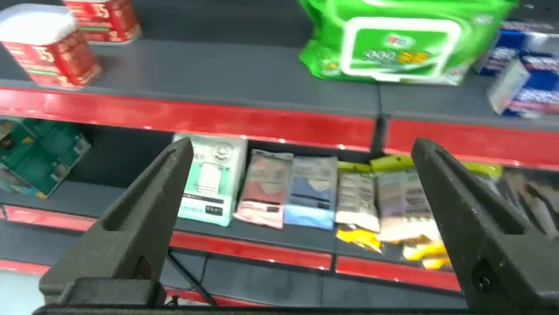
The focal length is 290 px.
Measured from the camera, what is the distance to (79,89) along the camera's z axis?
1.275ft

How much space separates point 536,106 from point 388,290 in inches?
32.86

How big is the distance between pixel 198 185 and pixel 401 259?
496 mm

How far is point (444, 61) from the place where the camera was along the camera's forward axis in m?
0.336

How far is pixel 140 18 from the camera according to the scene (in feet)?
1.718

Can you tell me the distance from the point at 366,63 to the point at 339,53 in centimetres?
3.4

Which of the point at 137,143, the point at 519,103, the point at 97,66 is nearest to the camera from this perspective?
the point at 519,103

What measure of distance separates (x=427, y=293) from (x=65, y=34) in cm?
113.7

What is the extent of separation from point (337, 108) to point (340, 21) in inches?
3.71

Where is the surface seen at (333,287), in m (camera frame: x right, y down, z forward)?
(0.199, 0.435, 0.985)

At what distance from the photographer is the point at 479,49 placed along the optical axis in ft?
1.073

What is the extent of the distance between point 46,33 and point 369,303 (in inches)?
40.49

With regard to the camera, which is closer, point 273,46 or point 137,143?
point 273,46

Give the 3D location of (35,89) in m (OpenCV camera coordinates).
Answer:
(-0.322, -0.093, 0.397)

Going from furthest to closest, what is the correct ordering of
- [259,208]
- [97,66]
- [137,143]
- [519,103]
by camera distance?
[137,143] > [259,208] > [97,66] > [519,103]

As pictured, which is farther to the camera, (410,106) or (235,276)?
(235,276)

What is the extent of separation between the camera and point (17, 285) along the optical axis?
3.714 feet

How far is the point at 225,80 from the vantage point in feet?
1.269

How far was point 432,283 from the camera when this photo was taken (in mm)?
635

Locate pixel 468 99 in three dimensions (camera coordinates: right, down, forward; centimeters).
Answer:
(23.4, -7.1, 34.9)

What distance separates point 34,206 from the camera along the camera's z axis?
764 millimetres

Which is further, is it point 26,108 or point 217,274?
point 217,274

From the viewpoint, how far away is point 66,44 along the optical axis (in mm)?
357
